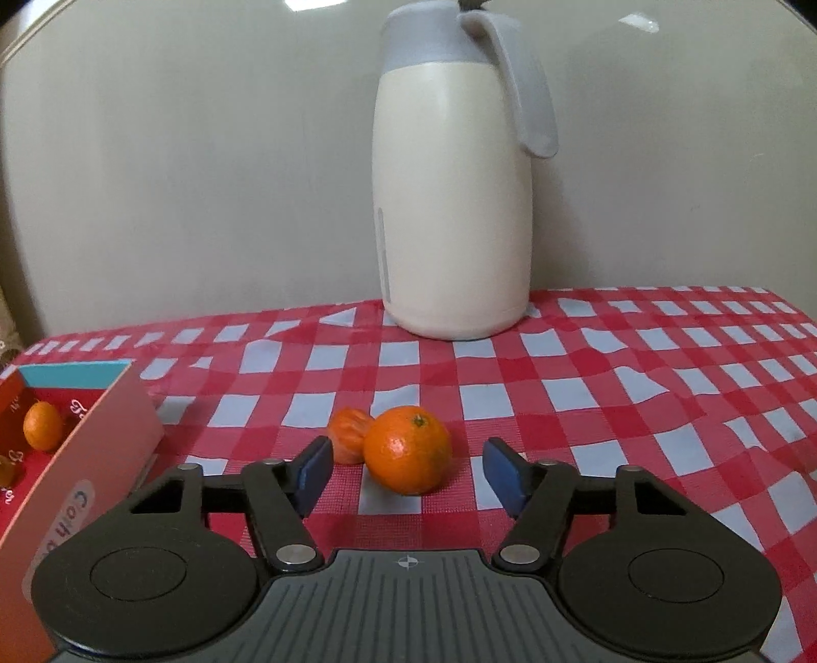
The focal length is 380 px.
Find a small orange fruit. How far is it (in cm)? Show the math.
Location: (407, 445)
Opposite edges: (363, 450), (451, 450)
Size in pixels = 451 − 363 = 88 px
Actual size ≈ 3.9 cm
Distance = focal length × actual size ÷ size in pixels = 380 × 3.9 ÷ 88 = 16.8 cm
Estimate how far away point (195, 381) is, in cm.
26.7
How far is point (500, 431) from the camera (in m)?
0.205
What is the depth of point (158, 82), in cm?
28.0
